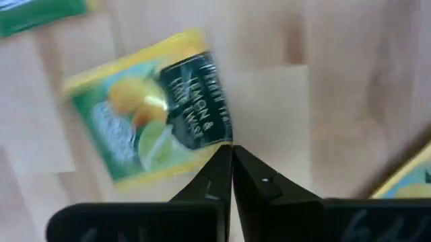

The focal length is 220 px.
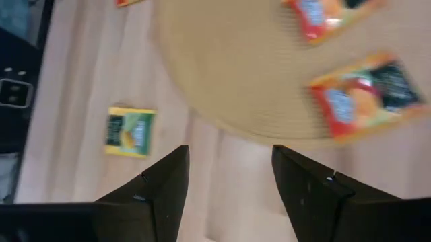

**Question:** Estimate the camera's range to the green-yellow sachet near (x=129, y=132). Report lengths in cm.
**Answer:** approx. 30.1cm

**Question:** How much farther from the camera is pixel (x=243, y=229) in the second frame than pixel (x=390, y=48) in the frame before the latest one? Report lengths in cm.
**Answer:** 13.6cm

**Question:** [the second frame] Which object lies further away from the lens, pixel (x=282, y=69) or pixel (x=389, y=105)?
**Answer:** pixel (x=282, y=69)

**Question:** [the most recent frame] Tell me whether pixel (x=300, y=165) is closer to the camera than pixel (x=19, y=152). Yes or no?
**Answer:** yes

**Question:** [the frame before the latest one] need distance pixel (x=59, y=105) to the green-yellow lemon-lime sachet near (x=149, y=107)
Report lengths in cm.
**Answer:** approx. 5.3cm

